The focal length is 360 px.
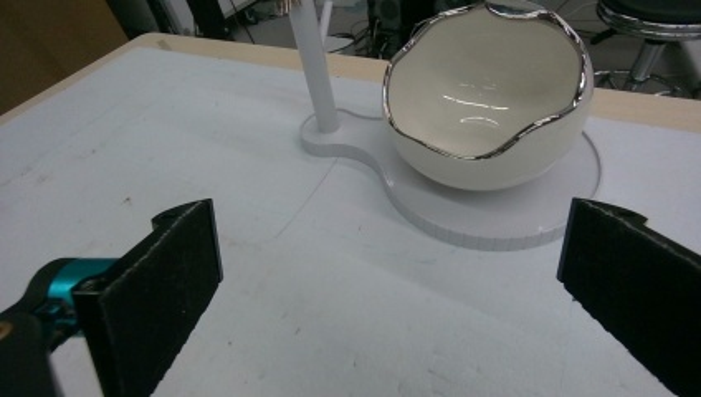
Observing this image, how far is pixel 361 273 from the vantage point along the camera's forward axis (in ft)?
0.827

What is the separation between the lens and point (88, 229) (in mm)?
321

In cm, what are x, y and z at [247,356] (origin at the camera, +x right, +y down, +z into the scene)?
(-6.5, 9.9, 22.5)

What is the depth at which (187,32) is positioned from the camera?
6.924ft

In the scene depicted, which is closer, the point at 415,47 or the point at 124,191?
the point at 415,47

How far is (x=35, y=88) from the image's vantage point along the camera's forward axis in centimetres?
161.1

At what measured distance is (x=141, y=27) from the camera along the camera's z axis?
2.245 meters

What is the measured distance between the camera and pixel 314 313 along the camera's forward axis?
0.779 ft

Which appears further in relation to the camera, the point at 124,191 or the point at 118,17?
the point at 118,17

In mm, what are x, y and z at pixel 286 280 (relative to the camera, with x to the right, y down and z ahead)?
(-45, 59, 257)

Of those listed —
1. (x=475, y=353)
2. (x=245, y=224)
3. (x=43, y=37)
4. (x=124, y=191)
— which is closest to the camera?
(x=475, y=353)

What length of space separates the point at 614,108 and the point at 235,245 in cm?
37.3

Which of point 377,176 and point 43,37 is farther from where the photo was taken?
point 43,37

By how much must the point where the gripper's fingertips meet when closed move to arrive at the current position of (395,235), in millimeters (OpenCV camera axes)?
(26, 22, 157)

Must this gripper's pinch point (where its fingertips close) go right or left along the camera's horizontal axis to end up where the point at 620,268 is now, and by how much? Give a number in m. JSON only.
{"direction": "right", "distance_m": 0.049}

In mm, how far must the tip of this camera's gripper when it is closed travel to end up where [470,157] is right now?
122

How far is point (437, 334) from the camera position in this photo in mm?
217

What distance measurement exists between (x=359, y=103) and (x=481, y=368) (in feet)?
0.921

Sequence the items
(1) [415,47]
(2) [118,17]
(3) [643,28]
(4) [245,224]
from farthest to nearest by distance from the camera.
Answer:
(2) [118,17] > (3) [643,28] > (4) [245,224] > (1) [415,47]

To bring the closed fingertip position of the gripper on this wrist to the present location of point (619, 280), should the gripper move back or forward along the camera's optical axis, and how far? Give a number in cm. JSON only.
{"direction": "back", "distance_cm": 3.6}

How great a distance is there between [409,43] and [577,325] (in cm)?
22.0

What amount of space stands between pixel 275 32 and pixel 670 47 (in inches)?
78.47

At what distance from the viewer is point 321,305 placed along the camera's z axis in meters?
0.240

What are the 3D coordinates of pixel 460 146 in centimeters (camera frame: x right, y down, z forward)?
(9.1, -4.3, 29.6)

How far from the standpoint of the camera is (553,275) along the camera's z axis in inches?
9.15

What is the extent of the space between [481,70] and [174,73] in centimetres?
42.6

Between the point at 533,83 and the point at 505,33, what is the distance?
0.043 meters
